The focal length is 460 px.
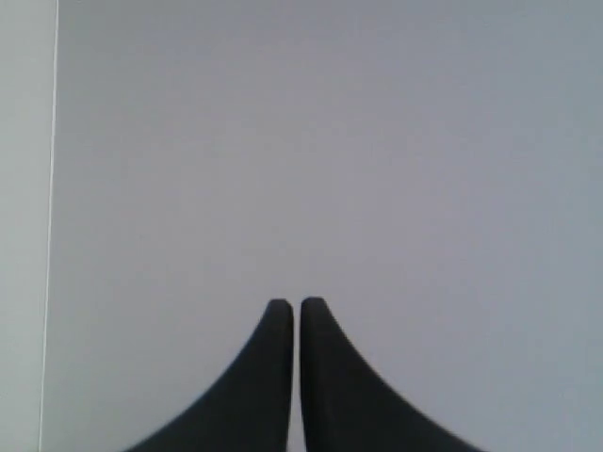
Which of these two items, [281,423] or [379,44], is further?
[379,44]

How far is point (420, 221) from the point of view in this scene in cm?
69.5

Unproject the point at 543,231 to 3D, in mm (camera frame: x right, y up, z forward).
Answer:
(338, -35, 651)

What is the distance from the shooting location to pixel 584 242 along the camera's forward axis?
2.092 ft

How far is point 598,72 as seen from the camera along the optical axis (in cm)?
62.4

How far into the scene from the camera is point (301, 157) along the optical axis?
739mm

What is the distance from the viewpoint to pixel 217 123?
0.772m

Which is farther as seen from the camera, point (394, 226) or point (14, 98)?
point (14, 98)

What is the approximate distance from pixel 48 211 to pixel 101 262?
0.478ft

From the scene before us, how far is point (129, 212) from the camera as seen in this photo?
2.713 feet

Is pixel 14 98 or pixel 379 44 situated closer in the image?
pixel 379 44

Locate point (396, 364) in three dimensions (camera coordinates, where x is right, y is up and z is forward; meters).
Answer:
(0.148, -0.244, 0.719)

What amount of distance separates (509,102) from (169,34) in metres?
0.548

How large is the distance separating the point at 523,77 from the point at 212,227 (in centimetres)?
52.4

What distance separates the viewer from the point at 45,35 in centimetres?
83.3

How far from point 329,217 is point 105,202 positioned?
0.411m

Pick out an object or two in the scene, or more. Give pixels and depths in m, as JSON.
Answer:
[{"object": "pale vertical strip", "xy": [27, 227], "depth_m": 0.847}]

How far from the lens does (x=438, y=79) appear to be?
0.680 m
